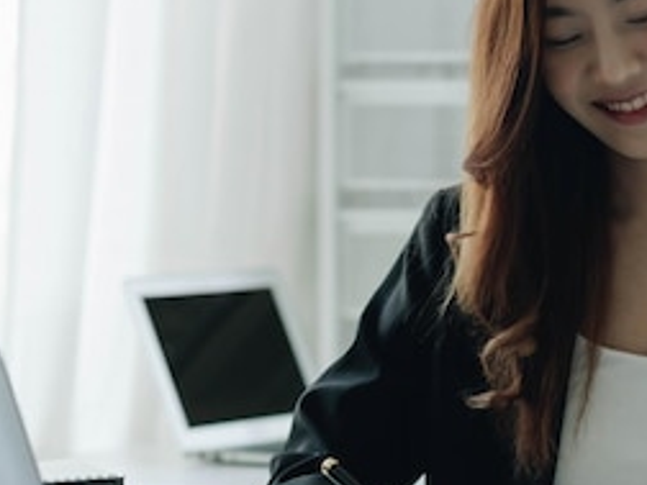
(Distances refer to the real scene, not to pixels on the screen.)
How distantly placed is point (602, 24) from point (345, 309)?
1845mm

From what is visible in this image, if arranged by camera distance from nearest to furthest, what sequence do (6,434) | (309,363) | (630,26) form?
(6,434) < (630,26) < (309,363)

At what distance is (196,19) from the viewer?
3.93 meters

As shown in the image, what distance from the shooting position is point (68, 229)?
395cm

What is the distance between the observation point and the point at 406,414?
2.25 m

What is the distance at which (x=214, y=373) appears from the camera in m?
3.39

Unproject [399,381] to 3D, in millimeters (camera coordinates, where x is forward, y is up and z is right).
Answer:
(2251, -140, 77)

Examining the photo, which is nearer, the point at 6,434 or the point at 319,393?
the point at 6,434

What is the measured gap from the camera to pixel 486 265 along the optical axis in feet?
7.42

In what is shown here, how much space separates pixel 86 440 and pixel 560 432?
182 cm

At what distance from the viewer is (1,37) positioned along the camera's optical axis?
4107mm

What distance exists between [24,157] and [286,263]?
49 centimetres

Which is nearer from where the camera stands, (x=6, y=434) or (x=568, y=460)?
(x=6, y=434)

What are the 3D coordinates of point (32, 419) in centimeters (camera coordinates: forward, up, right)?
(392, -31, -51)

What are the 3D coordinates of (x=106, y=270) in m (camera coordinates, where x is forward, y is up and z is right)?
(3.91, -0.05, -0.38)

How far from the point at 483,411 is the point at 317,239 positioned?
70.2 inches

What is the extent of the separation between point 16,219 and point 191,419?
2.51ft

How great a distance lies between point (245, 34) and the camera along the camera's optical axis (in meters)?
3.92

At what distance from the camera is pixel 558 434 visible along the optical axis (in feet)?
7.19

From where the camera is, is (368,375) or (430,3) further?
(430,3)

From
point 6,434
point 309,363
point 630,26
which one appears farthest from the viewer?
point 309,363

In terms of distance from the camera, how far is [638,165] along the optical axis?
2.30 m

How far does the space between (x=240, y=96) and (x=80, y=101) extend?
280mm
